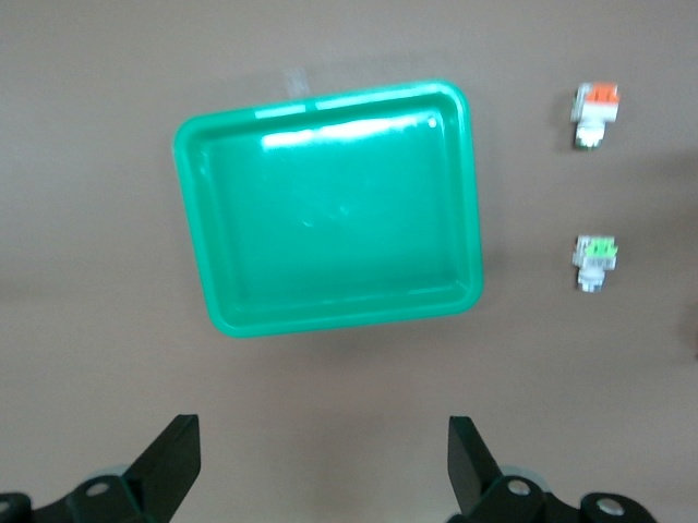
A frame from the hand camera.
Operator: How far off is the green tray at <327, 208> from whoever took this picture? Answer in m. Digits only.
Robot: 0.508
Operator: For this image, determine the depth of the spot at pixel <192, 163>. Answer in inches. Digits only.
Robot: 19.1
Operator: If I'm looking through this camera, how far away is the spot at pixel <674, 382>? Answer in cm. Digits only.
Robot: 53.8
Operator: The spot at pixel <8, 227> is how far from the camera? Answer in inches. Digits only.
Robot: 21.0
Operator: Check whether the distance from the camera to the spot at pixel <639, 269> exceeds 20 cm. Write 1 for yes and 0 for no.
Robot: 1
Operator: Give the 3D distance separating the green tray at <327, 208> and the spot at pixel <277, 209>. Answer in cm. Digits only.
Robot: 6.1
